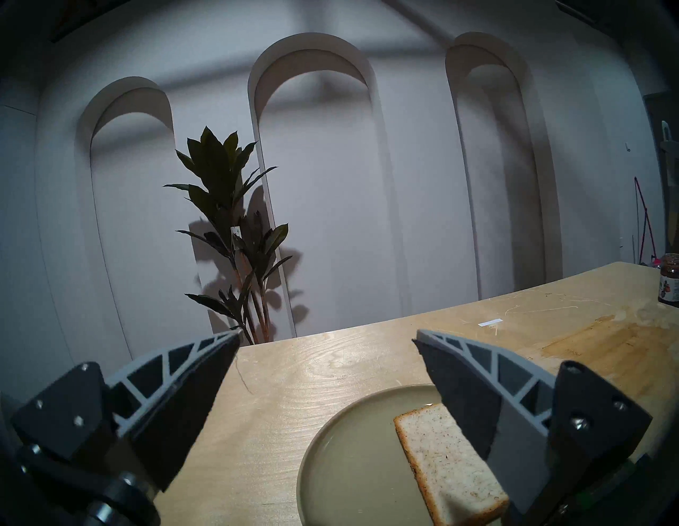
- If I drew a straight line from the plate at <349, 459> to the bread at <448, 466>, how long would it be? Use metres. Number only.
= 0.08
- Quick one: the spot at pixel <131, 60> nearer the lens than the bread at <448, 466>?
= No
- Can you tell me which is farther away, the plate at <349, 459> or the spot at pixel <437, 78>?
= spot at pixel <437, 78>
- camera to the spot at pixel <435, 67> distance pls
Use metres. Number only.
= 1.52
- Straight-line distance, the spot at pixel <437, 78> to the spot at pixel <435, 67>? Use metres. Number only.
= 0.08
